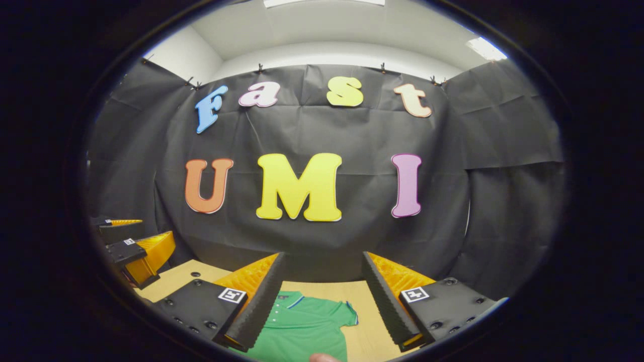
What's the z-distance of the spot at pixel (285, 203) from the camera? The spot at pixel (285, 203) appears at a camera distance of 0.644 m.
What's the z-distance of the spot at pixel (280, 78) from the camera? The spot at pixel (280, 78) appears at a camera distance of 0.758 m.
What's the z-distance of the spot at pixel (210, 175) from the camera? The spot at pixel (210, 175) appears at a camera distance of 0.647 m.
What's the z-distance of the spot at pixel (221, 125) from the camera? The spot at pixel (221, 125) appears at a camera distance of 0.693 m.
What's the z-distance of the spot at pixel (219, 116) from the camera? The spot at pixel (219, 116) appears at a camera distance of 0.700 m.
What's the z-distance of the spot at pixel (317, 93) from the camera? The spot at pixel (317, 93) appears at a camera distance of 0.744 m.
